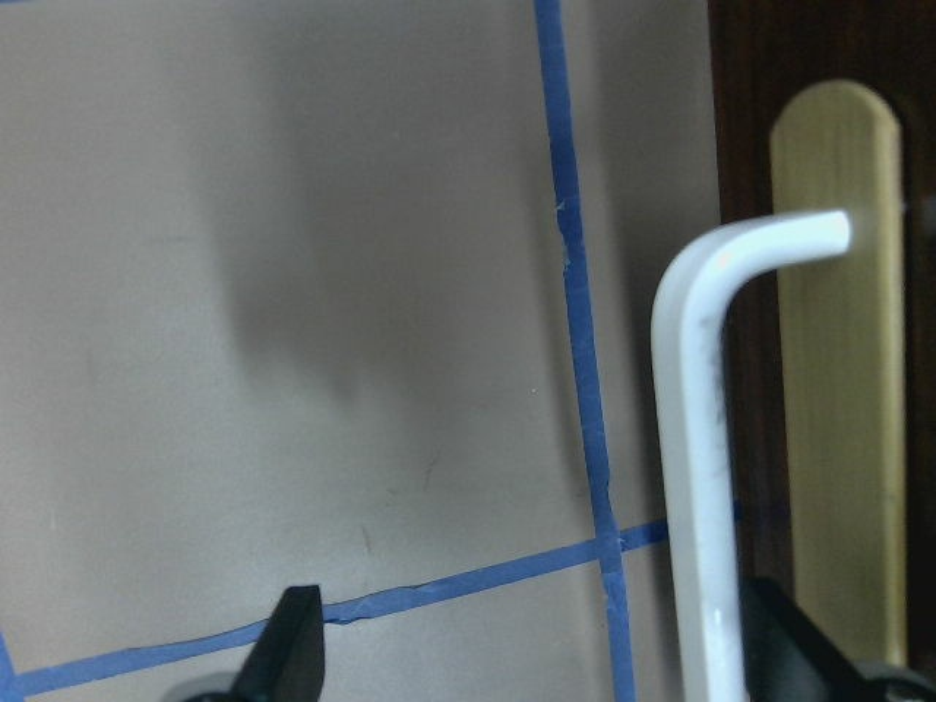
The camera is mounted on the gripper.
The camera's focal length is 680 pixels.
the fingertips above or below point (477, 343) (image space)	Below.
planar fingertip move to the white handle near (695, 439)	Right: 4.0 cm; up: 3.7 cm.
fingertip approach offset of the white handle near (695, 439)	0.5 cm.
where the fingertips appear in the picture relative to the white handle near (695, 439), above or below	Below.
